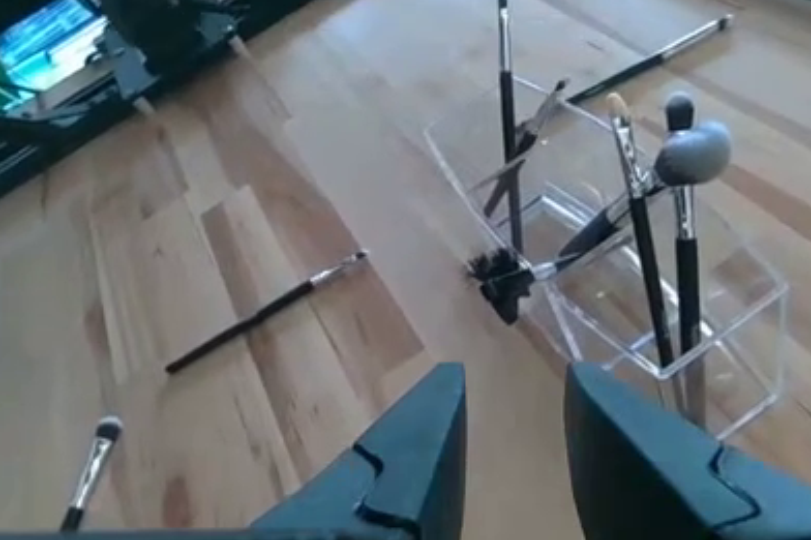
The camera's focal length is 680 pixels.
If the end effector should aim straight at the makeup brush located at column 110, row 425, what in-plane move is needed? Round it. Answer in a sentence.
Answer: Slide 0.22 m left and 0.17 m down.
How far away from the viewer does the makeup brush located at column 110, row 425 sit? Round it. Tell me briefly.
Answer: About 0.40 m.
